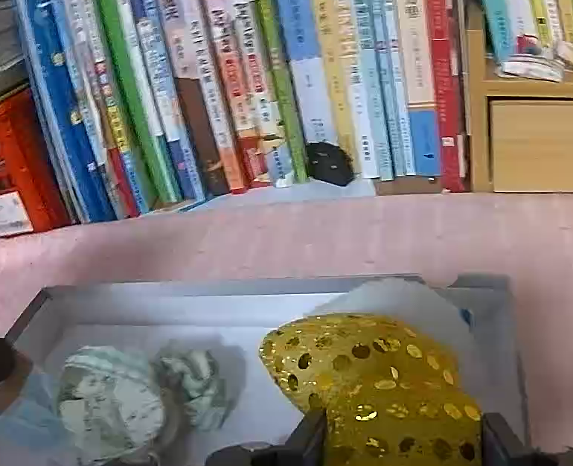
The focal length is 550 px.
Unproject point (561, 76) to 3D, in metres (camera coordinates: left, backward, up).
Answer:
(-0.183, -0.339, 0.113)

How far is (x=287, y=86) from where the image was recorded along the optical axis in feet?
1.440

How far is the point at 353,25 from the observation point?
0.397 meters

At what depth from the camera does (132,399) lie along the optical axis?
0.742ft

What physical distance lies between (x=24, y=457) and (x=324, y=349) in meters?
0.208

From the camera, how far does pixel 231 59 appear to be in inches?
17.01

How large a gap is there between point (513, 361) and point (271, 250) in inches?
8.11

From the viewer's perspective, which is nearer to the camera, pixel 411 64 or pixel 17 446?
pixel 17 446

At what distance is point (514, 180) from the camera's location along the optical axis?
1.217ft

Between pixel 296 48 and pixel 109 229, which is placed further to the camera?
pixel 109 229

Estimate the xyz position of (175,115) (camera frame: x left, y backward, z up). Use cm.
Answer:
(9.5, -45.6, 9.9)

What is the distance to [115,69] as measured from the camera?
437 mm

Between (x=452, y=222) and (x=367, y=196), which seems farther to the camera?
(x=367, y=196)

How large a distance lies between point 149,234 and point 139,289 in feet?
0.410

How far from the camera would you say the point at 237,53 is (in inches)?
16.86

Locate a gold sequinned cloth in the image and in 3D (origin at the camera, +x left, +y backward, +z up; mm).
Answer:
[396,411], at (-25, -123, -41)

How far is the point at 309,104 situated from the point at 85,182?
213 millimetres

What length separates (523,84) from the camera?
0.344m

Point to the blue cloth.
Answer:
[1, 411]
